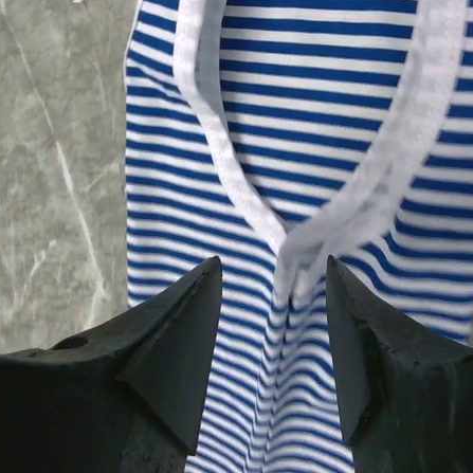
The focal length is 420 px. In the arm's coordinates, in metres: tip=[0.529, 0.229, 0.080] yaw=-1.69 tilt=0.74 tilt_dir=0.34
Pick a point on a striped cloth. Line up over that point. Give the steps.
Striped cloth: pixel (314, 52)
Spot straight below the gripper: (318, 233)
Offset right in the image ≈ -0.003 m
Offset up in the image ≈ 0.080 m
Image right, in the arm's axes = (cos(yaw), sin(yaw)) = (cos(-1.69), sin(-1.69)) = (-0.119, -0.993)
Image up, in the arm's axes = (-sin(yaw), cos(yaw)) = (0.993, -0.119)
Move = offset right · image right + offset up · image up = -0.003 · (-0.119, -0.993) + 0.080 · (0.993, -0.119) = (0.080, -0.007) m
Target = tip + move = (0.529, 0.229) + (0.080, -0.007) = (0.609, 0.222) m
Length of the move = √(0.080² + (-0.007)²) = 0.080 m
Lined up to begin with (within 0.02 m)? 0.080 ≥ 0.02, so no
